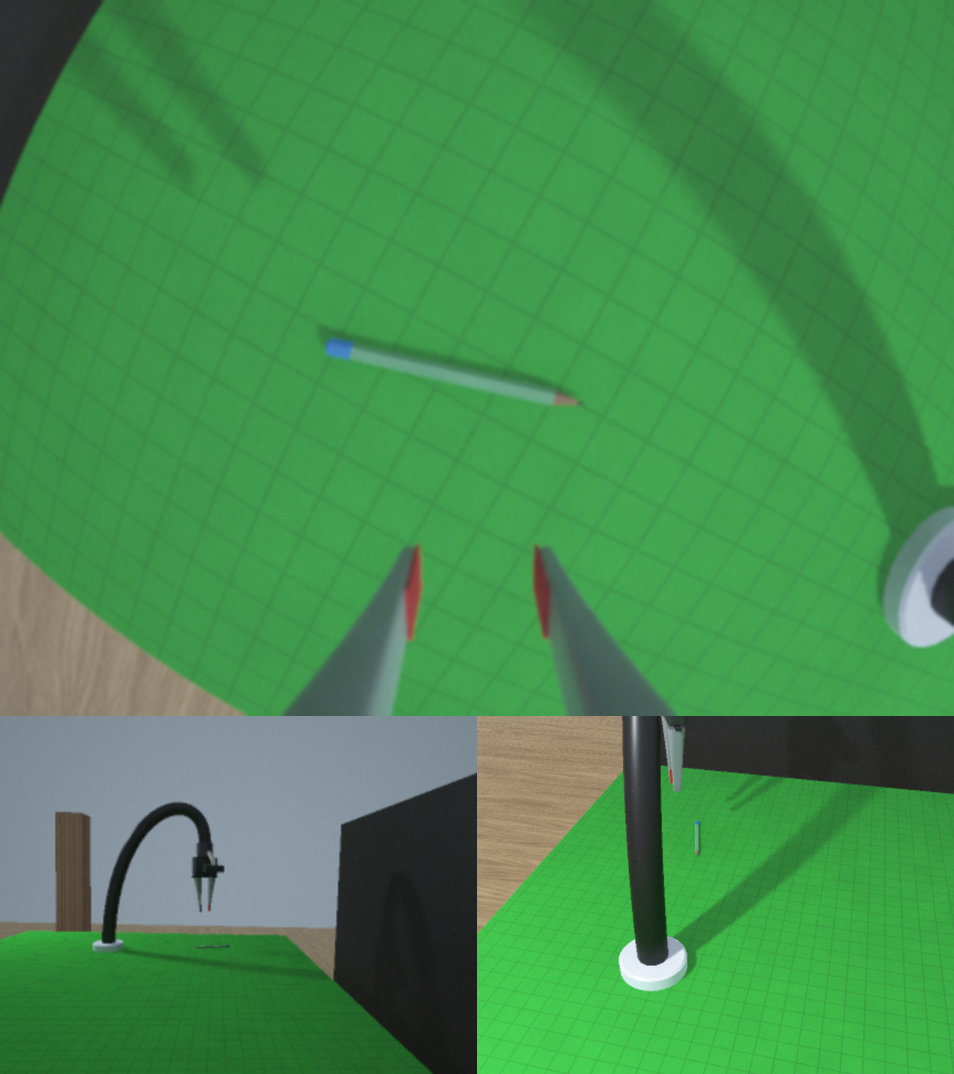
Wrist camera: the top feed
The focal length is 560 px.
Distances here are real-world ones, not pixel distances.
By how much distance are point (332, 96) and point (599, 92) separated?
0.125 metres

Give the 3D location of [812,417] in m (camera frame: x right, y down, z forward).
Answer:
(0.169, 0.030, 0.245)

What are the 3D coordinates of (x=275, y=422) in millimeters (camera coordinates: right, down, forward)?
(-95, 30, 251)

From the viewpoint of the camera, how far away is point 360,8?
0.234 m

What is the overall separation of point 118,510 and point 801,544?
1.220ft

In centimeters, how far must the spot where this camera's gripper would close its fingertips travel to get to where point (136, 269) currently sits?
23.0

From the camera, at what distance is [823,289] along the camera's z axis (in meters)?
0.240

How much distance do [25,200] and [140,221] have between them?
0.321 ft

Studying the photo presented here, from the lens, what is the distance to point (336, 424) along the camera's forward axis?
0.821ft

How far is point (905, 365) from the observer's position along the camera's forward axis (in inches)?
9.52

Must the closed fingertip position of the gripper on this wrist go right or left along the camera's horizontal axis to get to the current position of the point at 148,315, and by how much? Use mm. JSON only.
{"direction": "left", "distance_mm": 167}

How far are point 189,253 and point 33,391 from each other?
138mm

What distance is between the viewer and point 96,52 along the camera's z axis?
23.7 centimetres

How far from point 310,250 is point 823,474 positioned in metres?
0.279

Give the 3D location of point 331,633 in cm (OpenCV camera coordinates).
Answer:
(-7.6, 14.3, 25.9)

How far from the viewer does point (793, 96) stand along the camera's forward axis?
23.3cm

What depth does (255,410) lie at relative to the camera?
251 millimetres

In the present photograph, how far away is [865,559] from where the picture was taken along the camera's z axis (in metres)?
0.251

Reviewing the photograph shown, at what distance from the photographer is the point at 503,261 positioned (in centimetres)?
24.3

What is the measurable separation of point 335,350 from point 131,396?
12.0 cm

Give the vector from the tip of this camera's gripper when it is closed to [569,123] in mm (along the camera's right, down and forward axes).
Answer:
(42, -159, 104)
